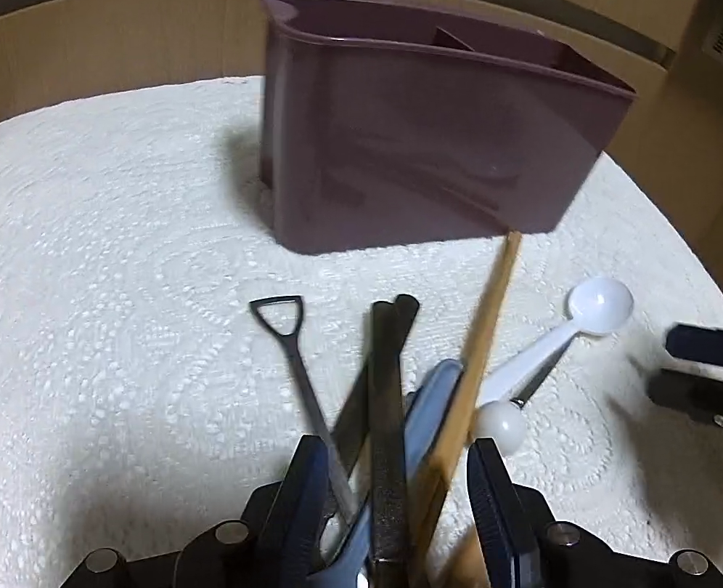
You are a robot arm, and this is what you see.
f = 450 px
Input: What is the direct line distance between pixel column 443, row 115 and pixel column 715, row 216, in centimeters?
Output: 86.4cm.
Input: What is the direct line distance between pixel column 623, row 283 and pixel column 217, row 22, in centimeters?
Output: 35.0cm.
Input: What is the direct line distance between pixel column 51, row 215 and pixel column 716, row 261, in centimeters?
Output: 103.8cm.
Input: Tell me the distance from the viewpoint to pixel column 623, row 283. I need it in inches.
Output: 9.4in.
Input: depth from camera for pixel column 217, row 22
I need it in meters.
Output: 0.296m.
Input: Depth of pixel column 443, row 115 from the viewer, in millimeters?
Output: 170mm.
